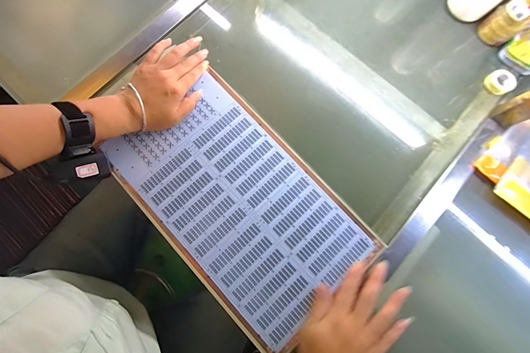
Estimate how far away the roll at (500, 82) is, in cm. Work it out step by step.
Edges: (482, 82), (517, 82)
True size ≈ 5.8 cm
Size in the image = 517 − 482 = 35 px
Focal length ≈ 300 px
Depth = focal length × true size / size in the image = 300 × 5.8 / 35 = 49.7 cm
